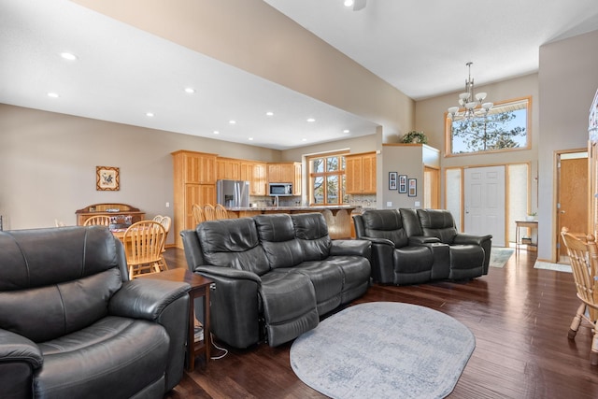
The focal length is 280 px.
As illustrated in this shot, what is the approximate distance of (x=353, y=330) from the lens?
2.55 m

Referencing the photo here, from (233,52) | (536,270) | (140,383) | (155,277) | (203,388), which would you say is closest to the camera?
(140,383)

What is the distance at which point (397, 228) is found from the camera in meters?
4.48

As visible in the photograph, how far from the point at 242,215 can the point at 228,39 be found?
140 inches

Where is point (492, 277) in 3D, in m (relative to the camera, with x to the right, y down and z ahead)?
(2.93, 1.18, 4.26)

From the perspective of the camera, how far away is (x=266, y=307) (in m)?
2.16

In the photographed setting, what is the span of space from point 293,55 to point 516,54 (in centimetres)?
456

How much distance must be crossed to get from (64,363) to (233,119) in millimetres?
5723

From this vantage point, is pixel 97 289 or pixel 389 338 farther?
pixel 389 338

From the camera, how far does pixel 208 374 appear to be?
1954 millimetres

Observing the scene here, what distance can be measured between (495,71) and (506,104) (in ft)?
3.18

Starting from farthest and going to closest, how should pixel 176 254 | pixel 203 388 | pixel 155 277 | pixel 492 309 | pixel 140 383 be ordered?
pixel 176 254 > pixel 492 309 > pixel 155 277 > pixel 203 388 > pixel 140 383

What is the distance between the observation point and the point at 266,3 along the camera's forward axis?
13.7ft

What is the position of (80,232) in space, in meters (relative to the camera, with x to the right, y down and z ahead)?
(-1.48, 0.22, 1.92)

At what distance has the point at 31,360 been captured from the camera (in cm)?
113

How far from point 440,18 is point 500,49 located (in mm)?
1883

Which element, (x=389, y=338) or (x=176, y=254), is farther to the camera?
(x=176, y=254)

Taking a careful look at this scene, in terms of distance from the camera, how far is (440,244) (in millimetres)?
4148

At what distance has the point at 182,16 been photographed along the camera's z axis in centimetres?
333

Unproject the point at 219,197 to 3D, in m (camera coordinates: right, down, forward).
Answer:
(-2.23, -0.05, 7.89)

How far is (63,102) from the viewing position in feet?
17.0

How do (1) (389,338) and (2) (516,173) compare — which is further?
(2) (516,173)

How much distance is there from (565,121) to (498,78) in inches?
86.2
